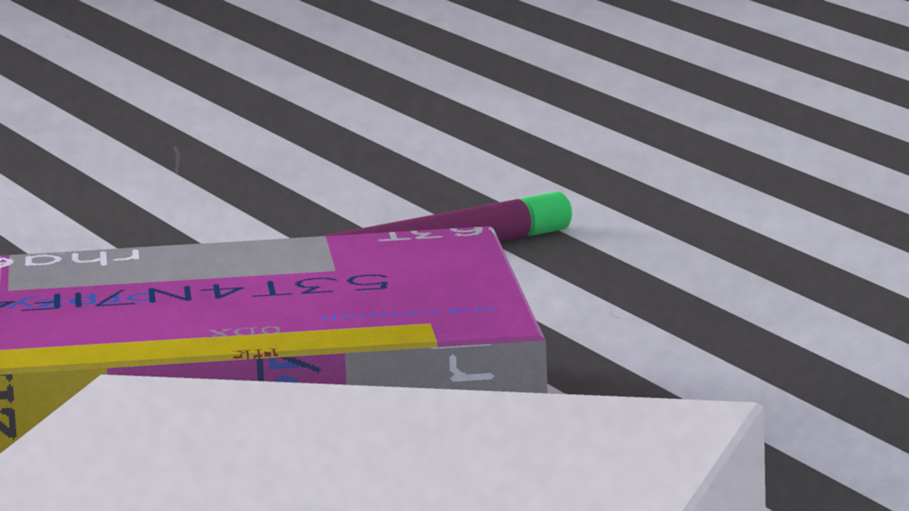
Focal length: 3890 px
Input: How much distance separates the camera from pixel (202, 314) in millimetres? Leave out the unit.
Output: 661
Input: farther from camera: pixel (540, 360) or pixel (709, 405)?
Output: pixel (540, 360)
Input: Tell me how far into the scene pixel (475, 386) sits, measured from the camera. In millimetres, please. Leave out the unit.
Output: 640
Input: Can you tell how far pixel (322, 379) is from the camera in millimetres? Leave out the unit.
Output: 637
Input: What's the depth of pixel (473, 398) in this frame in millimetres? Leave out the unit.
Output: 551
